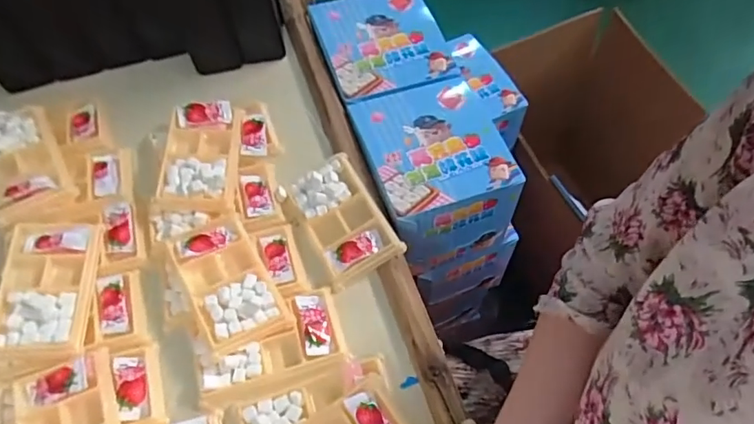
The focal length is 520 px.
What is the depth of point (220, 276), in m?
0.48
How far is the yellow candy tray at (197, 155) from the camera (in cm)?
55.4
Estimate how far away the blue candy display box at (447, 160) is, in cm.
60.4
